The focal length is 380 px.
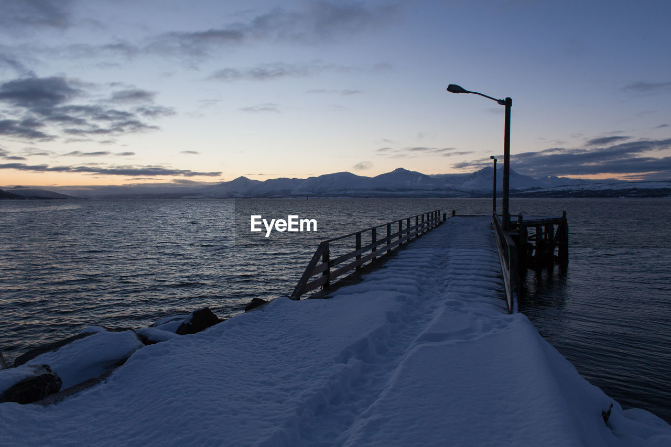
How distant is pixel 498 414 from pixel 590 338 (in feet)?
30.0

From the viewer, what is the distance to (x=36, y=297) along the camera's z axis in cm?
1836

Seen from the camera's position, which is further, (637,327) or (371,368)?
(637,327)

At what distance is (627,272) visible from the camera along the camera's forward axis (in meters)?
22.1

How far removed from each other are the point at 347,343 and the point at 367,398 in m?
1.38

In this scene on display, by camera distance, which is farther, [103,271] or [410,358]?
[103,271]

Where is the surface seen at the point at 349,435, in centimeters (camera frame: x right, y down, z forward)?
(14, 209, 380)

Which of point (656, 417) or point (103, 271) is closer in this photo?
point (656, 417)

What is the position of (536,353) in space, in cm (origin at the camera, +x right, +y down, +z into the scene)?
(277, 180, 530)

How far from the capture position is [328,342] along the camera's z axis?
19.9 feet

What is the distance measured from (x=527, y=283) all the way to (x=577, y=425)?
764 inches

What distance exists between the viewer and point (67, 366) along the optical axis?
5469 mm

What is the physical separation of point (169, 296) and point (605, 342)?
1720 centimetres

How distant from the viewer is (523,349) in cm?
554

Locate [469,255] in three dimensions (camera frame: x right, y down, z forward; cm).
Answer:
(552, 133, 1575)

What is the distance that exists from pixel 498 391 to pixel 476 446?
3.70ft

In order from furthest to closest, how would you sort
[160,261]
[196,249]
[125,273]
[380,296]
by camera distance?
[196,249]
[160,261]
[125,273]
[380,296]

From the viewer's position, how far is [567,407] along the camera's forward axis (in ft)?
13.1

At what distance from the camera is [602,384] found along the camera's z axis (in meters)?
7.96

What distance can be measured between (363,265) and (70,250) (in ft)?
97.9

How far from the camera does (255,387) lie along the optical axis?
182 inches

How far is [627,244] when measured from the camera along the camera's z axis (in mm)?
36062

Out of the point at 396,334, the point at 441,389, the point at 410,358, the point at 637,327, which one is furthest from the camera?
the point at 637,327
